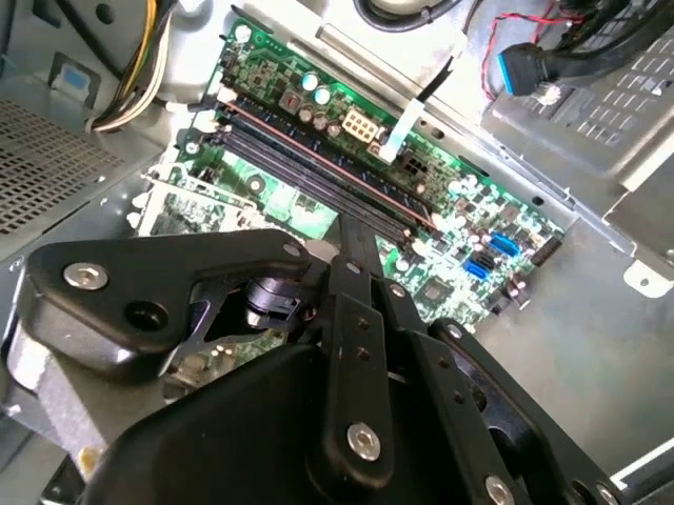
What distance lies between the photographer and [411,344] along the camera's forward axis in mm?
95

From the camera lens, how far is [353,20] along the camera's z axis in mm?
233

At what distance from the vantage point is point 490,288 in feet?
0.987

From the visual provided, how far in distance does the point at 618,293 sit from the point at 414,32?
186mm

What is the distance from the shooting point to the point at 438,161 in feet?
0.842

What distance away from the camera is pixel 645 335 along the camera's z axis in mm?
205

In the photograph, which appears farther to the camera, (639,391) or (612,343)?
(612,343)

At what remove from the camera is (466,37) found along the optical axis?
0.711 feet

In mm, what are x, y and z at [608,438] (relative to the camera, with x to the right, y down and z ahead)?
(131, 90, 199)

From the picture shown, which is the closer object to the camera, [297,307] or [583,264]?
[297,307]

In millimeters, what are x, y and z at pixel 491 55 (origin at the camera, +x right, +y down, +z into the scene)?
(90, -114, 239)

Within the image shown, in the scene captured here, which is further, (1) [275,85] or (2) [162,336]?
(1) [275,85]

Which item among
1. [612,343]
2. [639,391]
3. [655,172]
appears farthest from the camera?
[612,343]

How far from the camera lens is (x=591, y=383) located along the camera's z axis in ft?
0.718

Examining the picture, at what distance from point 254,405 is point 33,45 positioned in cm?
27.3

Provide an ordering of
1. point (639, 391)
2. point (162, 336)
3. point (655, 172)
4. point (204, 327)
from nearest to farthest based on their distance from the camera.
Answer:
point (162, 336)
point (204, 327)
point (655, 172)
point (639, 391)

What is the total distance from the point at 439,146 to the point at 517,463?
19.7cm

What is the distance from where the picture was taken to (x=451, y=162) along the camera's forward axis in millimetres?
257

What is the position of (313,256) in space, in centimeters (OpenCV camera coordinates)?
(-0.7, 0.1, 12.5)

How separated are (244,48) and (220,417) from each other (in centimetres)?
21.7

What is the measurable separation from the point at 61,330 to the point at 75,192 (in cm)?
14.9

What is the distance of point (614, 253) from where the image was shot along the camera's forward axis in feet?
0.797
